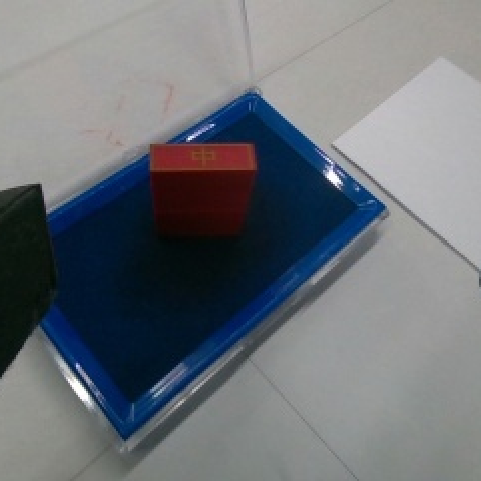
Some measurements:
The small red block is roughly 3.3 cm across.
From the look of it, the blue-lined tray is 14.8 cm from the camera.
